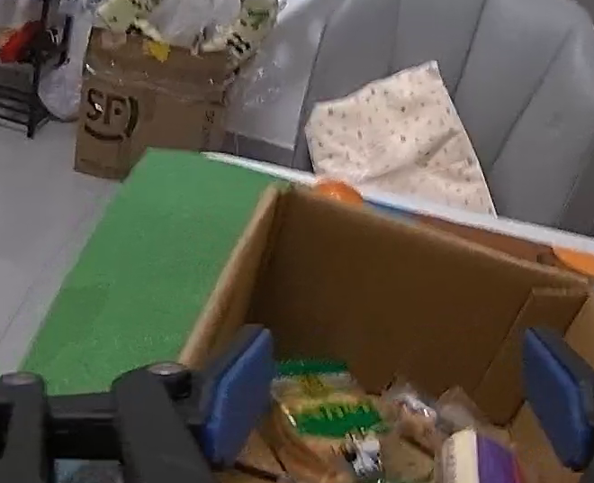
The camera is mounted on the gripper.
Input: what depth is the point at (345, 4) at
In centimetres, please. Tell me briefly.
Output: Along the camera's viewing axis, the point at (345, 4) is 98.1 cm out.
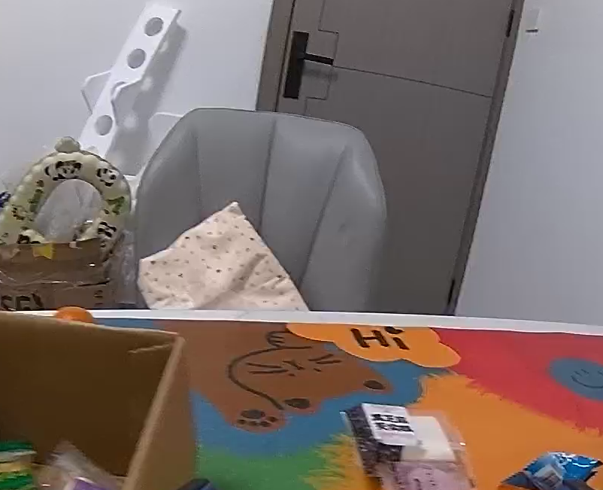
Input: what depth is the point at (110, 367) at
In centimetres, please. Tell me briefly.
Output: Along the camera's viewing axis, the point at (110, 367) is 28.1 cm out.
